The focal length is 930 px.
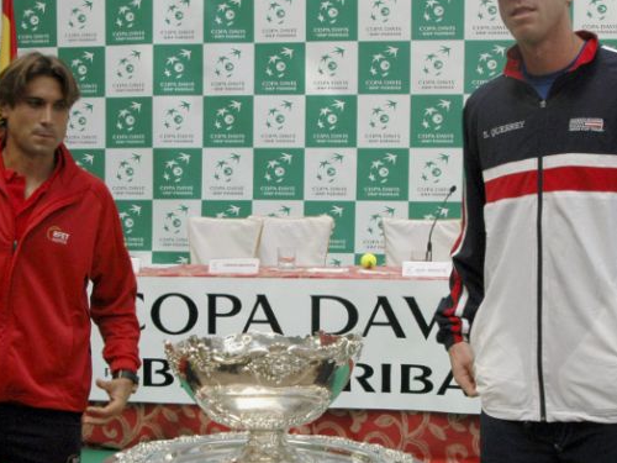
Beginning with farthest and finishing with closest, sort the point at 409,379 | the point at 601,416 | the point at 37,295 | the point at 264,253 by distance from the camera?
the point at 264,253 → the point at 409,379 → the point at 37,295 → the point at 601,416

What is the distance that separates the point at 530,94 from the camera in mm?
1609

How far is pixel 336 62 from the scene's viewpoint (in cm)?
587

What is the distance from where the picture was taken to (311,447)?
160 cm

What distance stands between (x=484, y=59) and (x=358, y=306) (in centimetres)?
272

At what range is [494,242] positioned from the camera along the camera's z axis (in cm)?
164

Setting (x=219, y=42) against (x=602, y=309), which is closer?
(x=602, y=309)

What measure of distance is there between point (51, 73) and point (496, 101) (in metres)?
0.86

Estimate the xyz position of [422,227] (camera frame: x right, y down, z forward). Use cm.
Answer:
(59, -2, 481)

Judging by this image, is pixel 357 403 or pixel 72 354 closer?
pixel 72 354

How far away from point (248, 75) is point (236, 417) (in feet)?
15.5

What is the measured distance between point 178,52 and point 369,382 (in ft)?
10.5

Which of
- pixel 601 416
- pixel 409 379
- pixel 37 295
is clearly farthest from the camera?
pixel 409 379

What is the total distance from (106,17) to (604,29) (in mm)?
3156

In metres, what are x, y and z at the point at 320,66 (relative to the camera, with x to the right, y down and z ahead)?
(0.07, -1.05, 5.89)

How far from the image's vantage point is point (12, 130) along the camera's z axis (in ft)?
6.00

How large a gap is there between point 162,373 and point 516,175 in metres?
2.36

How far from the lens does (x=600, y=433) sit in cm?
149

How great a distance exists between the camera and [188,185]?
237 inches

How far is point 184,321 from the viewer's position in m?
3.67

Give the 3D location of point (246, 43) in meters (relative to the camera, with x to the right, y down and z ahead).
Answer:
(-0.40, -1.20, 5.94)

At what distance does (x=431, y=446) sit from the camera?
11.7ft
